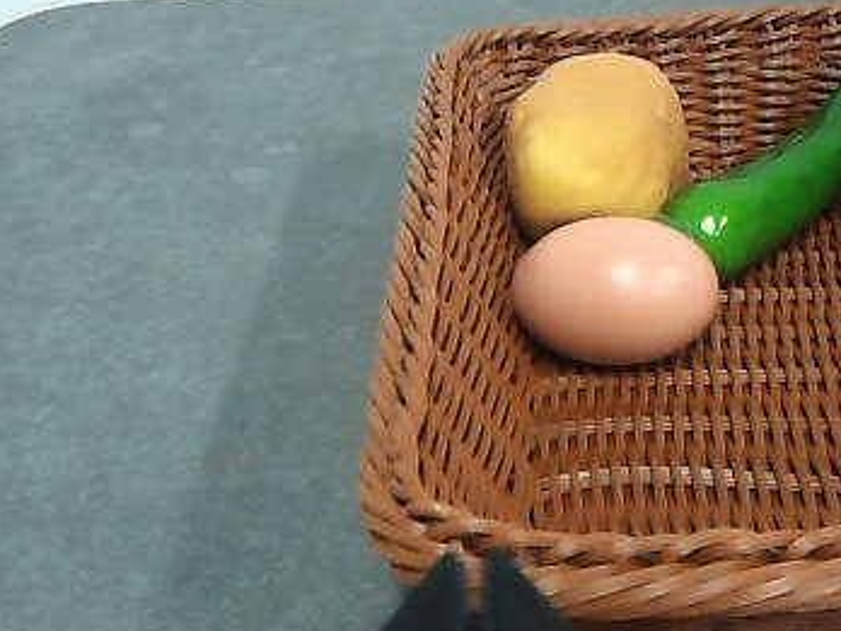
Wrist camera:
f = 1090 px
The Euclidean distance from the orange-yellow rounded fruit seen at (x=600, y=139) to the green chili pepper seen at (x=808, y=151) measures 3 in.
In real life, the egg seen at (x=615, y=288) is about 2 in long.
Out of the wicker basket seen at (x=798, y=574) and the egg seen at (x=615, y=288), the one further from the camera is the egg.
